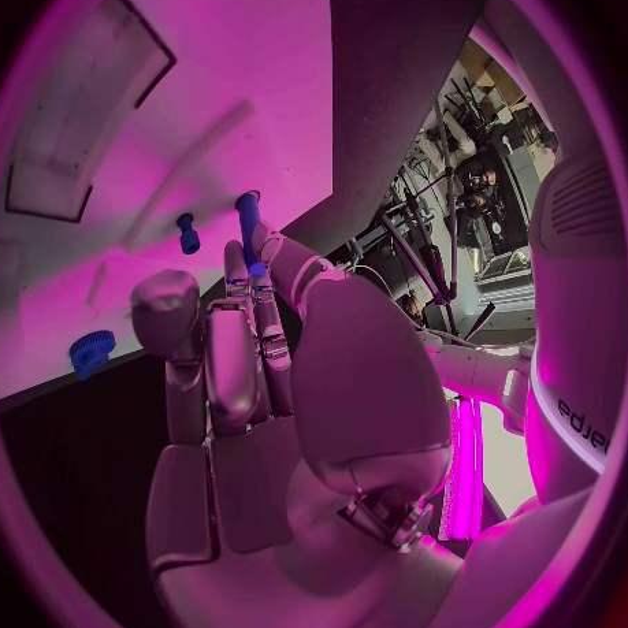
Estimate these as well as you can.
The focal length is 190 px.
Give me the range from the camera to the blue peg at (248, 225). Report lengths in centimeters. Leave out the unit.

11.7

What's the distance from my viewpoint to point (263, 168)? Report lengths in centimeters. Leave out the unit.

11.5

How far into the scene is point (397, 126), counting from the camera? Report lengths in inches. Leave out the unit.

6.0

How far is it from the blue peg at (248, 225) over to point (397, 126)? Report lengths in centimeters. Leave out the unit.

18.8

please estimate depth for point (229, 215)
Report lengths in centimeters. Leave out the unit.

13.3

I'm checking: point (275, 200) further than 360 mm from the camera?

no

